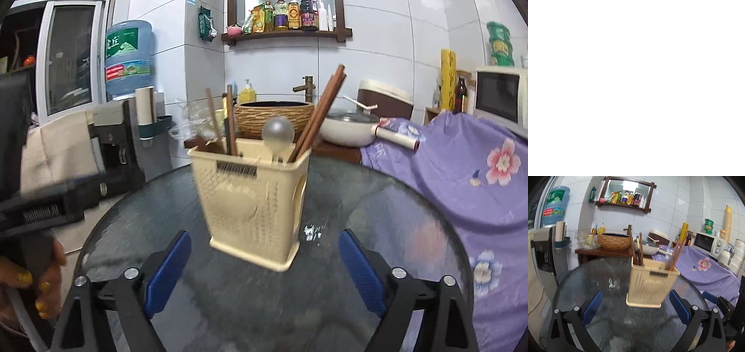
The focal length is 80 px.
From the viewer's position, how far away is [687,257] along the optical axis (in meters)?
0.863

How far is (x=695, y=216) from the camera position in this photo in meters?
0.904

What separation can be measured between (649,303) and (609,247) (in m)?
0.662

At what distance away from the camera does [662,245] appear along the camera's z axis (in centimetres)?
99.5

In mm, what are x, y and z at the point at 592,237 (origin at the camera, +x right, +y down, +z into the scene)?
(-484, -330, 781)

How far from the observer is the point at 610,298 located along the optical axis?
0.289 metres

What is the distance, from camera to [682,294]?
1.247 ft

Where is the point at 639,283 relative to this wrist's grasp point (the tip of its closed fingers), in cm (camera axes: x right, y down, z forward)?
(0.8, 1.0, 9.8)

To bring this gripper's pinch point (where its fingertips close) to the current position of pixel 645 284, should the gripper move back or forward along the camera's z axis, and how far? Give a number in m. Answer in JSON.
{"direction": "forward", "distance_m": 0.098}

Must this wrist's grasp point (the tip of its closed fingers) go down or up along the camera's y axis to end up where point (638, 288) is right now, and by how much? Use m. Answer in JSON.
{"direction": "down", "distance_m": 0.027}

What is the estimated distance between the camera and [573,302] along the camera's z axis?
0.687ft

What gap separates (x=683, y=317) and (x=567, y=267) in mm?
1113

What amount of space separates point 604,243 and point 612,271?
16.31 inches

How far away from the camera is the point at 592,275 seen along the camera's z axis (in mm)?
386

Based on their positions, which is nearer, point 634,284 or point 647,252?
point 634,284

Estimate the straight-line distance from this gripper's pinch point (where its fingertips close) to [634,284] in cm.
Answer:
10.1

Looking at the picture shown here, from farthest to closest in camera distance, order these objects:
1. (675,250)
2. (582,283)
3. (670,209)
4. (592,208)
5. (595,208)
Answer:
(670,209) > (595,208) > (592,208) > (582,283) > (675,250)

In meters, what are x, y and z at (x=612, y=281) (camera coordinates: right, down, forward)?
(-0.115, 0.067, 0.383)

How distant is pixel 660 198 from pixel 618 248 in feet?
3.437

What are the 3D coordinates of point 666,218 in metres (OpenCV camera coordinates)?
(0.463, -0.761, 1.083)

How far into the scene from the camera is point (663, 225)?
3.706ft

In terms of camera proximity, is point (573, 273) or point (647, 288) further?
point (573, 273)

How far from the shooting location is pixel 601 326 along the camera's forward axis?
17.6 centimetres

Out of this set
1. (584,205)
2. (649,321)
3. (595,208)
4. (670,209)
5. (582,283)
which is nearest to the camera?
(649,321)

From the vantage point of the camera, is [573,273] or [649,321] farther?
[573,273]

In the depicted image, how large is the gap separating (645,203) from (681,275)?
40.95 inches

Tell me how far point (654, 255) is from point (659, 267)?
24.07 inches
